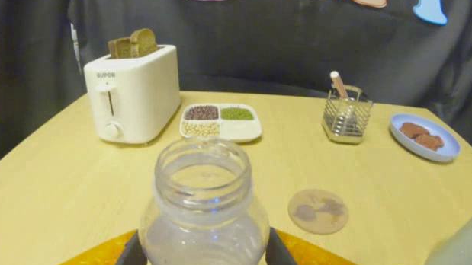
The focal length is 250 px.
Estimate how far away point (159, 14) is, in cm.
64.8
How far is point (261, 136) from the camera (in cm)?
44.4
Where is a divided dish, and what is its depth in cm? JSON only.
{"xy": [220, 122], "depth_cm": 46.5}
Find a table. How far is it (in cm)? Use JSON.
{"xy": [49, 190], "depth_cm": 30.6}
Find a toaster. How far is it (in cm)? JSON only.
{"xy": [133, 93], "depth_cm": 35.4}
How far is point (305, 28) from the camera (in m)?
0.64
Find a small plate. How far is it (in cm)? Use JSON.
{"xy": [424, 138], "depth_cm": 43.2}
